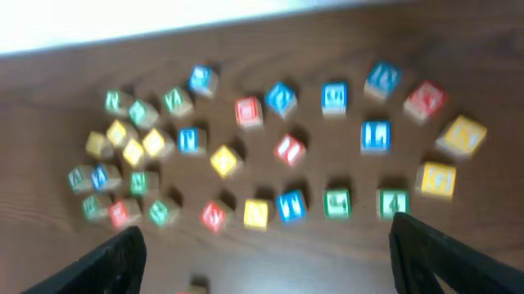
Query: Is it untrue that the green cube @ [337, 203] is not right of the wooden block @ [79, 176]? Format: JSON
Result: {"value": "yes"}
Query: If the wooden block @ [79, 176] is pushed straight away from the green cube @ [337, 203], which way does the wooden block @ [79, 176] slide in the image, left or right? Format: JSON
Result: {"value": "left"}
